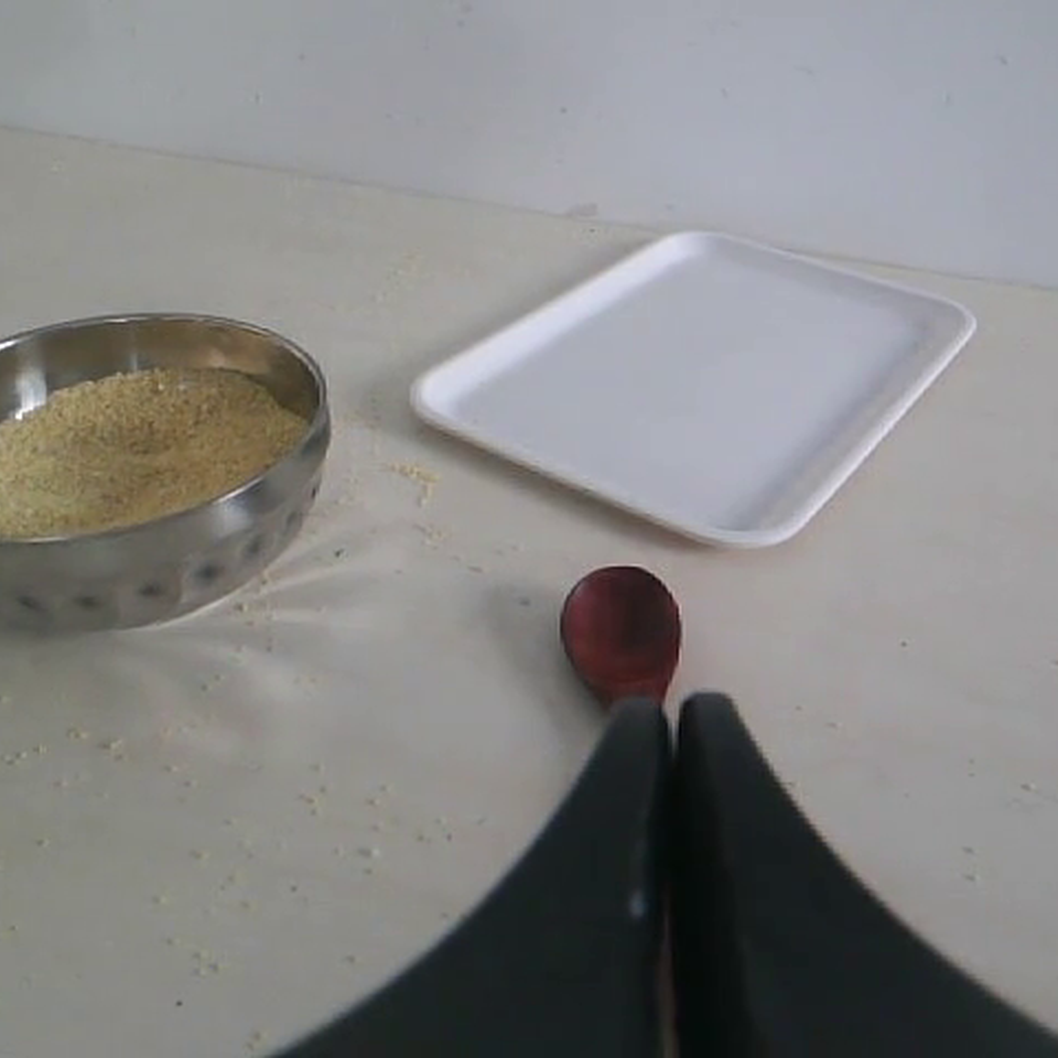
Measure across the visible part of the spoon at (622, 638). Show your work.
True span ≈ 4.1 cm
Endpoints: (560, 638), (679, 638)
Span in pixels = 679 − 560 = 119 px
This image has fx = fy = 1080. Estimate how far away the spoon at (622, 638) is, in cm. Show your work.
Distance from the camera = focal length × true span / span in pixels = 1080 × 4.1 / 119 = 37.2 cm
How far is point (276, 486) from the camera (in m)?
0.347
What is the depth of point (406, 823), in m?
0.318
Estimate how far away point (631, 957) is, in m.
0.070
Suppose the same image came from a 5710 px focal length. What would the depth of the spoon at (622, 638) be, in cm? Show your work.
Distance from the camera = focal length × true span / span in pixels = 5710 × 4.1 / 119 = 196.7 cm
